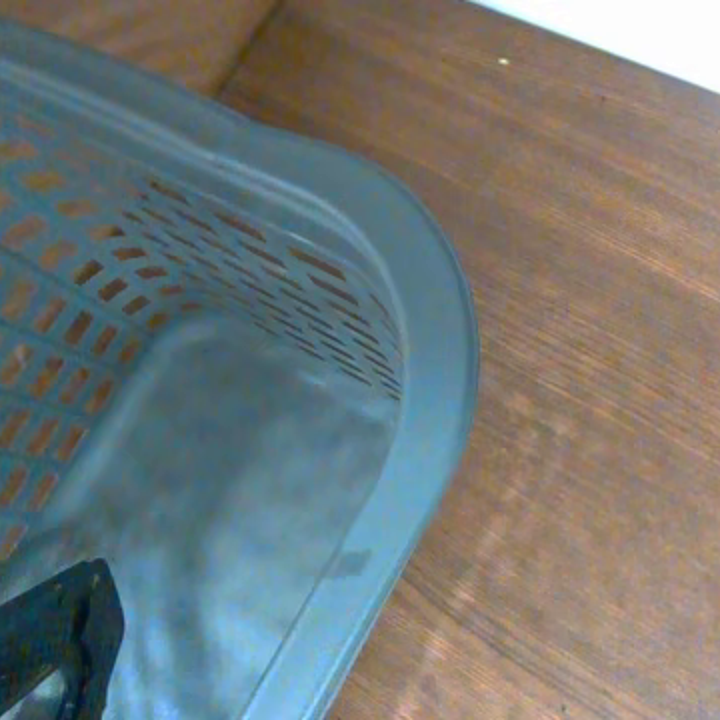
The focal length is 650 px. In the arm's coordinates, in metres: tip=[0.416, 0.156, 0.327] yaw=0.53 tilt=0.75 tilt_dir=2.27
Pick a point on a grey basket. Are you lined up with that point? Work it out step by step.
Grey basket: at (57, 217)
Going straight down, the gripper lands at: (524, 562)
Gap right in the picture ~ -0.241 m
Gap up in the picture ~ 0.176 m
Picture right, in the arm's axes = (cos(yaw), sin(yaw)) = (cos(0.53), sin(0.53)) = (0.863, 0.506)
Picture up, in the arm's axes = (-sin(yaw), cos(yaw)) = (-0.506, 0.863)
Move = gap right * picture right + gap up * picture up = -0.241 * (0.863, 0.506) + 0.176 * (-0.506, 0.863) = (-0.297, 0.030) m
Goal = tip + move = (0.416, 0.156) + (-0.297, 0.030) = (0.119, 0.186) m
Length of the move = sqrt((-0.297)**2 + 0.030**2) = 0.299 m
Lined up (within 0.02 m)? 0.299 >= 0.02, so no
